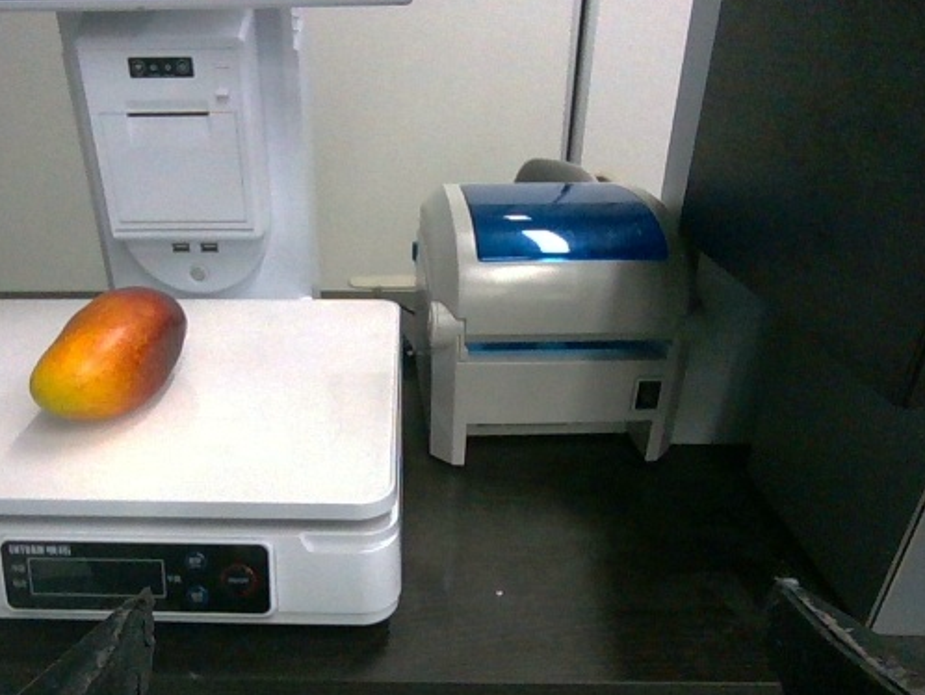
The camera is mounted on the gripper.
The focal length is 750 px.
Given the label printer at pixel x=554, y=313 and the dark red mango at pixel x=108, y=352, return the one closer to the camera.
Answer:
the dark red mango
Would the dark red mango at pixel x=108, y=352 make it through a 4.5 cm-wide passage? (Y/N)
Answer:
N
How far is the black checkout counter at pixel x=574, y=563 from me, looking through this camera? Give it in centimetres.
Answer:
about 45.0 cm
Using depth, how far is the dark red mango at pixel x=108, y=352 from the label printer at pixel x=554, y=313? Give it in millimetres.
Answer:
about 273 mm
